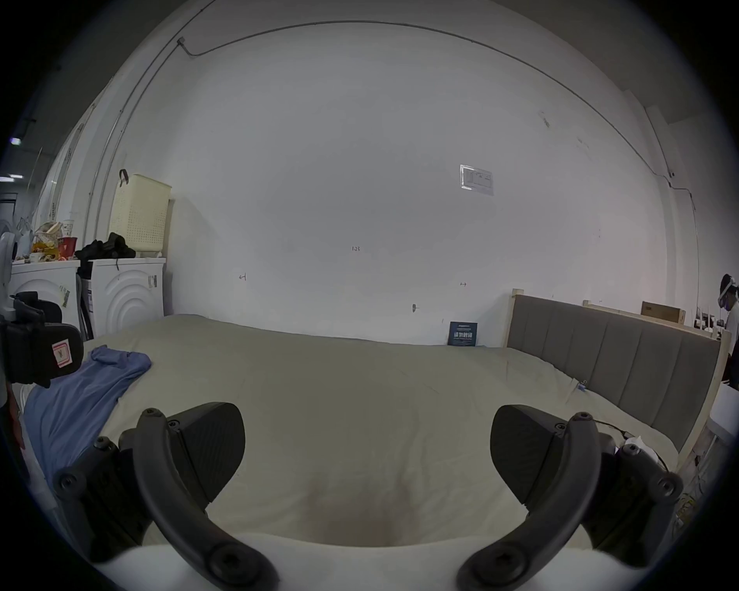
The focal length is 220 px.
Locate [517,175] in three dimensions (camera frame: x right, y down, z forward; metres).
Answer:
(0.960, -0.781, 1.092)

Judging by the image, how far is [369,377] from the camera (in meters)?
0.68

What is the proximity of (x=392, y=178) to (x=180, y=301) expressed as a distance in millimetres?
1560

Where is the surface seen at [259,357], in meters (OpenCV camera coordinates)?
(-0.396, 0.225, 0.716)

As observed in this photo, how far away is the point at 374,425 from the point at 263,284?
0.99 m

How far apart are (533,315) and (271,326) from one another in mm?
1399

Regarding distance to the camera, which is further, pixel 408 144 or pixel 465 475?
pixel 408 144

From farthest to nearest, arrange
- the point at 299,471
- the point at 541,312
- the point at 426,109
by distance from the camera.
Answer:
the point at 426,109 → the point at 541,312 → the point at 299,471

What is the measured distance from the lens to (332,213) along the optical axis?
111.2cm

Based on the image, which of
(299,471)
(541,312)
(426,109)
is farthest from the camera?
(426,109)

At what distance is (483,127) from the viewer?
1.06 meters

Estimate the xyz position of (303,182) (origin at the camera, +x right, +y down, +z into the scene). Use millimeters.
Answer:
(-367, -625, 1092)

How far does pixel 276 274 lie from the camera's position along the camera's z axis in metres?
1.14

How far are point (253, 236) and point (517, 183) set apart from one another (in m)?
1.65

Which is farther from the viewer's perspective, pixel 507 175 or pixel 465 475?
pixel 507 175

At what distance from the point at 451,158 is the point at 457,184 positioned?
0.18m

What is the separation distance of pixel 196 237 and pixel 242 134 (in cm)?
74.4

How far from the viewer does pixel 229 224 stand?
3.628 ft

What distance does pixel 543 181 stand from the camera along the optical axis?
1.09 metres

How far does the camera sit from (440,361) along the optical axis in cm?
86.7

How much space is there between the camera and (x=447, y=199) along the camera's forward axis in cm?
111.0

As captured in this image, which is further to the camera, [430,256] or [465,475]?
[430,256]

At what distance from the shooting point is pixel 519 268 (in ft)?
3.77
